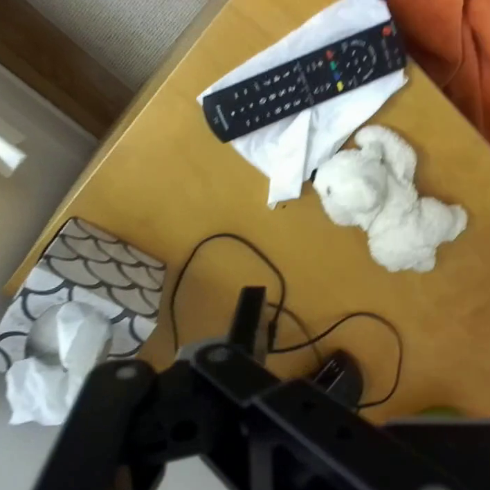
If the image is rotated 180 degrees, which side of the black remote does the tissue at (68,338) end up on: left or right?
right
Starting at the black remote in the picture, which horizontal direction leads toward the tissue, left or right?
left
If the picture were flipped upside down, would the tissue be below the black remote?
no
